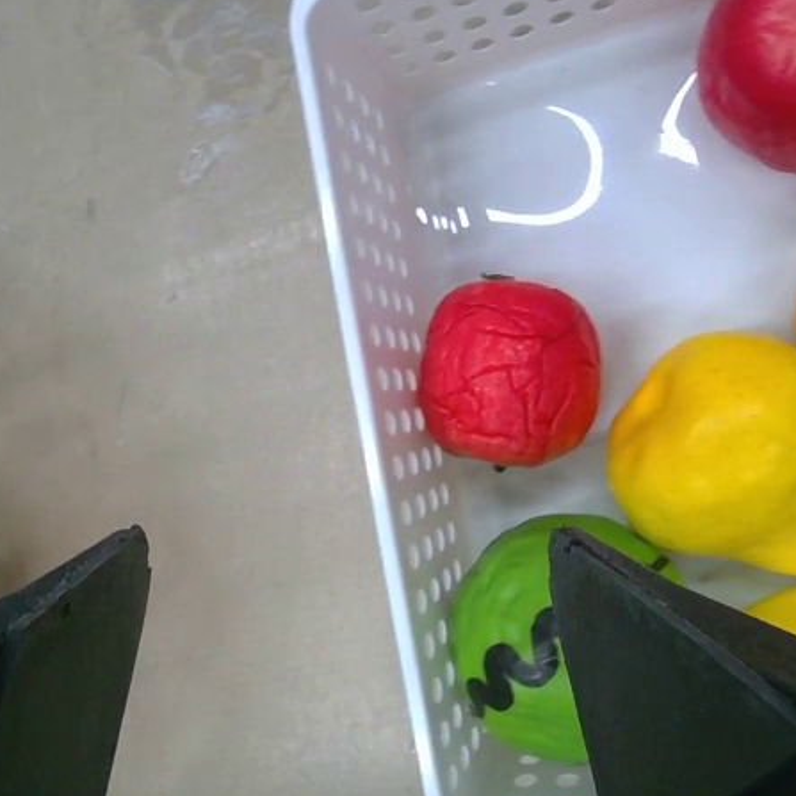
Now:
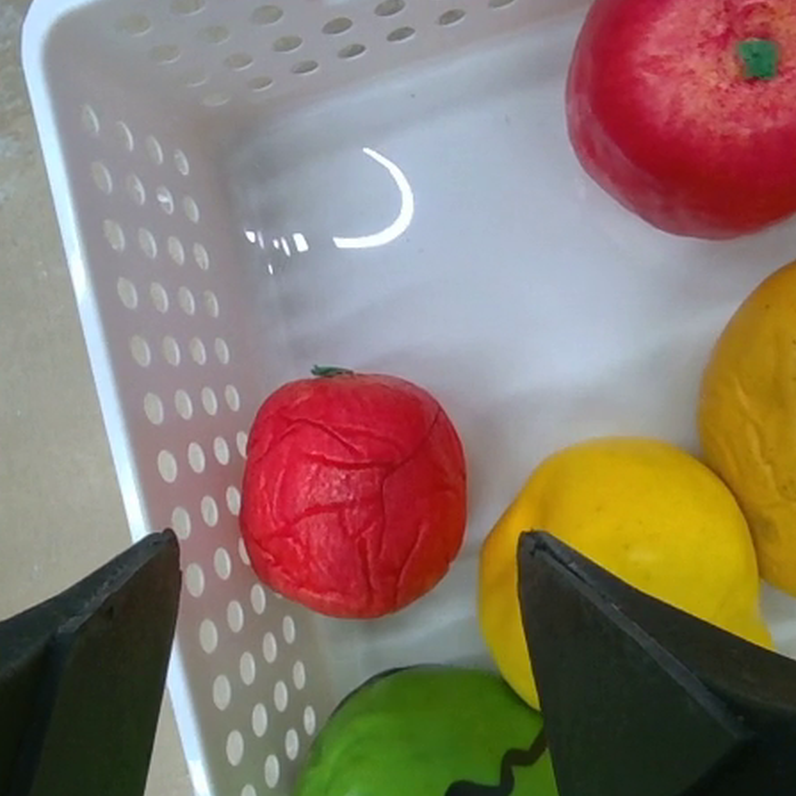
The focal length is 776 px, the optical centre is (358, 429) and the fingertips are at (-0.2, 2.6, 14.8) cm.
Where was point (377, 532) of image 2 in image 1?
[536, 388]
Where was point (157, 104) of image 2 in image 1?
[368, 69]
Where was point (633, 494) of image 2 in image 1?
[741, 364]
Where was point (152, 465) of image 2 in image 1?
[367, 331]
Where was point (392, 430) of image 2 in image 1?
[550, 312]
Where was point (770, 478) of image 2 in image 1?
out of view
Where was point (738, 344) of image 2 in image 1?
out of view
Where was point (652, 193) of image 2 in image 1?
[766, 131]
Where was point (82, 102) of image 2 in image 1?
[326, 62]
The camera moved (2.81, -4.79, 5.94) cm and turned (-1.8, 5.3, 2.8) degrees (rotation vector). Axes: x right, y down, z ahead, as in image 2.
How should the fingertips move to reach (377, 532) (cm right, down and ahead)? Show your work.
In image 1: (536, 388)
Lens distortion: small
Corrected for the turn = (536, 388) rotated by (1.8, -5.3, -2.8) degrees = (459, 358)
Parallax in y = 358 − 532 = -174 px
Pixels from centre = 358 − 429 = -71 px
Depth = (focal length × move down − pixels from centre × move ahead) ÷ parallax = (776 × (-4.79) − (-71) × 5.94) ÷ (-174) = (-3717.04 − (-421.74)) ÷ (-174) = -3295.3 ÷ (-174) = 18.9 cm
Right of the camera = (x − centre x) × depth ÷ focal length = (377 − 358) × 18.9 ÷ 776 = 0.5 cm
Down from the camera = (y − centre y) × depth ÷ focal length = (532 − 429) × 18.9 ÷ 776 = 2.5 cm
Offset = (right, down, depth) − fingertips = (0.5, 2.5, 18.9) − (-0.2, 2.6, 14.8) = (0.7, -0.1, 4.1) cm
If I closed now, would that point be between the fingertips? no
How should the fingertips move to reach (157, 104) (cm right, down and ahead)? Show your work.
In image 1: (368, 69)
Lens distortion: small
Corrected for the turn = (368, 69) rotated by (1.8, -5.3, -2.8) degrees = (277, 39)
Parallax in x = 277 − 157 = 120 px
Pixels from centre = 277 − 358 = -81 px
Depth = (focal length × move right − pixels from centre × move ahead) ÷ parallax = (776 × 2.81 − (-81) × 5.94) ÷ 120 = (2180.56 − (-481.14)) ÷ 120 = 2661.7 ÷ 120 = 22.2 cm
Right of the camera = (x − centre x) × depth ÷ focal length = (157 − 358) × 22.2 ÷ 776 = -5.8 cm
Down from the camera = (y − centre y) × depth ÷ focal length = (104 − 429) × 22.2 ÷ 776 = -9.3 cm
Offset = (right, down, depth) − fingertips = (-5.8, -9.3, 22.2) − (-0.2, 2.6, 14.8) = (-5.6, -11.9, 7.4) cm
If I closed now, would that point be between the fingertips? no
